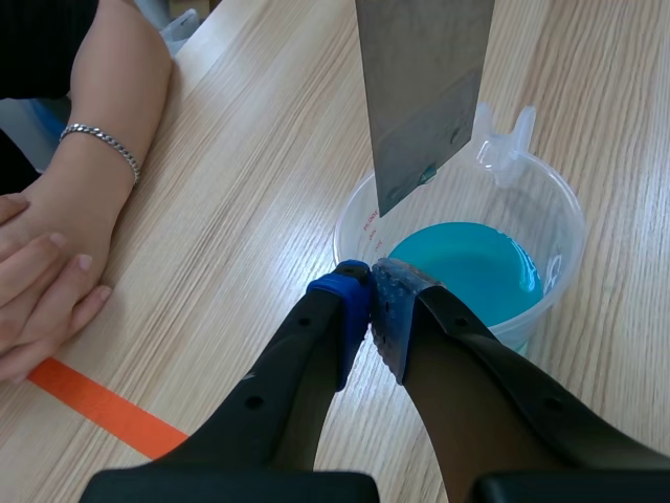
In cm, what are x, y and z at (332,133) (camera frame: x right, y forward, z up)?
(-0.4, 33.3, 10.2)

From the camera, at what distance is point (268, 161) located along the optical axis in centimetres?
33.7

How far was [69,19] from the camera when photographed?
39.4 centimetres

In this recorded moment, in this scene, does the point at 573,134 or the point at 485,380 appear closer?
the point at 485,380

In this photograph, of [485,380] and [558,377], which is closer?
[485,380]

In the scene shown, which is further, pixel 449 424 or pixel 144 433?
pixel 144 433

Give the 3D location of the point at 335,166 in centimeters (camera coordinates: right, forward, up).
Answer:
(-0.2, 31.3, 7.1)

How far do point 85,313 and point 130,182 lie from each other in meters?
0.121

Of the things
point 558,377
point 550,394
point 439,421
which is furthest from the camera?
point 558,377

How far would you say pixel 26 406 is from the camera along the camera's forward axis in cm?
27.8

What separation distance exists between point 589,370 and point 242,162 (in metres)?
0.284

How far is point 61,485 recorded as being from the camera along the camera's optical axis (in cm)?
24.1

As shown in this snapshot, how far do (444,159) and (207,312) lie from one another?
0.652 ft

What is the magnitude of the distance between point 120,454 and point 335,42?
0.384 metres

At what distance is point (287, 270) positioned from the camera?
0.275 meters

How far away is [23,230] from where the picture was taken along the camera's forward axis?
264 millimetres

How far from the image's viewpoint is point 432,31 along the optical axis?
9.2 cm

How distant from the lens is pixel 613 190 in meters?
0.241

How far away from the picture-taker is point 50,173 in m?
0.307

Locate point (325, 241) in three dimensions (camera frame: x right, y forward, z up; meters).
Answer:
(-0.008, 0.279, 0.012)

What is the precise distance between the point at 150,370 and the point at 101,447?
2.01 inches

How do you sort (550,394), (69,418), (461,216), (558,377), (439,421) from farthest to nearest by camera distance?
1. (69,418)
2. (461,216)
3. (558,377)
4. (439,421)
5. (550,394)
